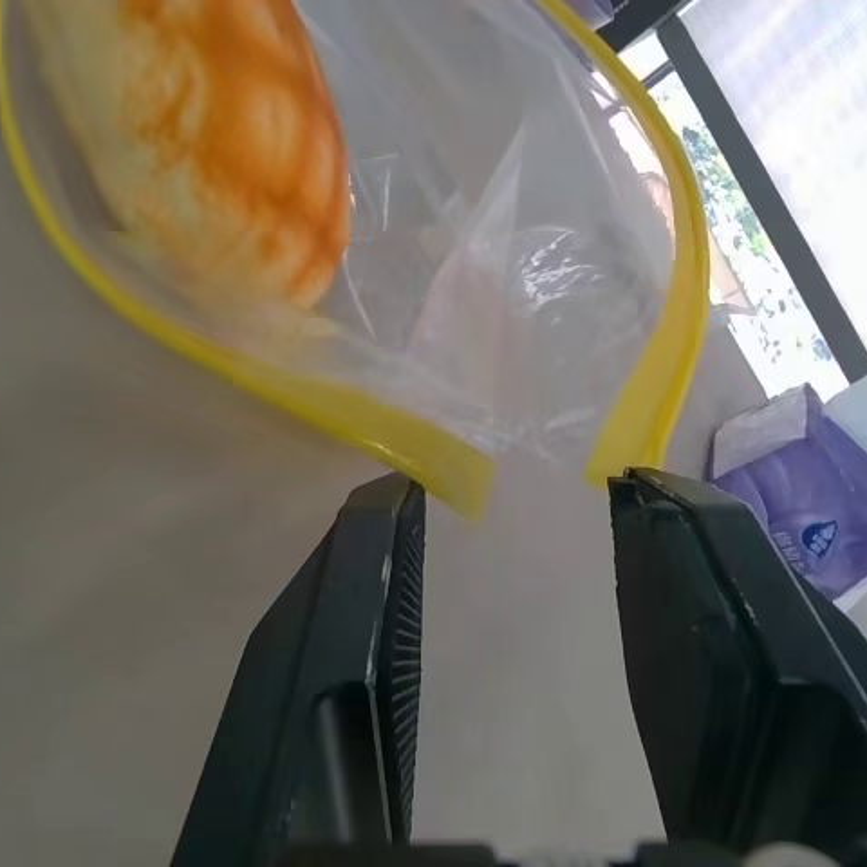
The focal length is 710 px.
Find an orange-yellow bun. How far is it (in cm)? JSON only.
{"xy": [203, 125], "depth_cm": 12.2}
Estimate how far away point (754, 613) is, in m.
0.06
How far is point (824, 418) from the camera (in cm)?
39.0
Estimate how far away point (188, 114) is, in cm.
12.1
